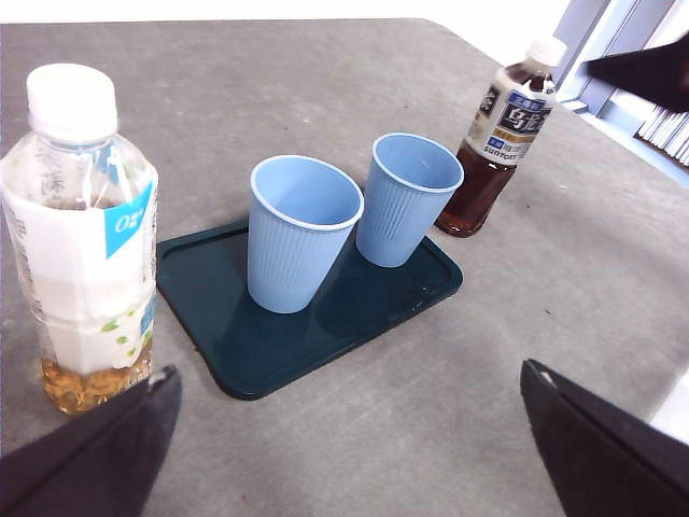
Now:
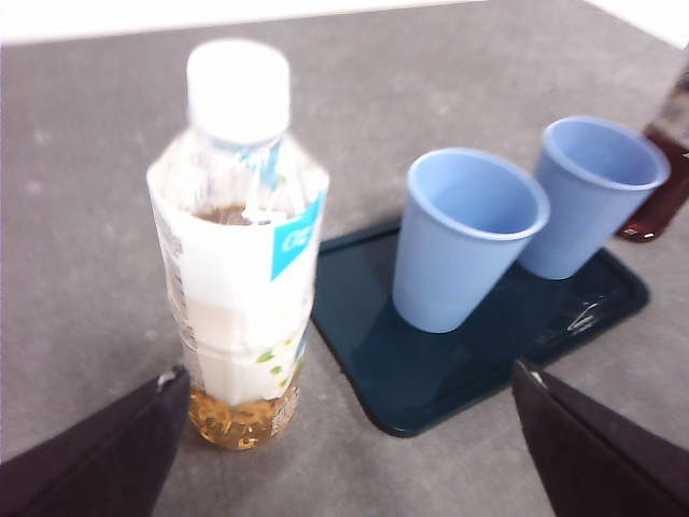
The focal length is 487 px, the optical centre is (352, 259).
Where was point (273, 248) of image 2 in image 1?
[106, 229]
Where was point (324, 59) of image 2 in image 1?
[195, 65]
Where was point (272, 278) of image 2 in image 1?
[108, 256]
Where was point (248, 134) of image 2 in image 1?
[79, 138]
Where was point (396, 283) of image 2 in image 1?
[248, 271]
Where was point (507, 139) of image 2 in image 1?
[362, 148]
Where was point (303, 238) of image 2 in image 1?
[133, 221]
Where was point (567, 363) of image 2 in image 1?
[393, 333]
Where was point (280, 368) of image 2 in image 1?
[126, 338]
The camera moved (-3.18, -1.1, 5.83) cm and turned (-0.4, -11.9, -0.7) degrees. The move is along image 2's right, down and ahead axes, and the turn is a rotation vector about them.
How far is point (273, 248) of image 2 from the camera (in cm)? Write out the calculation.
In image 1: (106, 229)
Lens distortion: small
Corrected for the turn = (106, 229) rotated by (0.4, 11.9, 0.7) degrees = (223, 226)
Parallax in x = 223 - 273 = -50 px
Pixels from centre = 223 - 352 = -129 px
Depth = (focal length * move right - pixels from centre * move ahead) / parallax = (487 * (-3.18) - (-129) * 5.83) / (-50) = (-1548.66 - (-752.07)) / (-50) = -796.59 / (-50) = 15.9 cm
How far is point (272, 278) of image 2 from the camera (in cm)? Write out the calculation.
In image 1: (108, 256)
Lens distortion: small
Corrected for the turn = (108, 256) rotated by (0.4, 11.9, 0.7) degrees = (224, 251)
Parallax in x = 224 - 272 = -48 px
Pixels from centre = 224 - 352 = -128 px
Depth = (focal length * move right - pixels from centre * move ahead) / parallax = (487 * (-3.18) - (-128) * 5.83) / (-48) = (-1548.66 - (-746.24)) / (-48) = -802.42 / (-48) = 16.7 cm
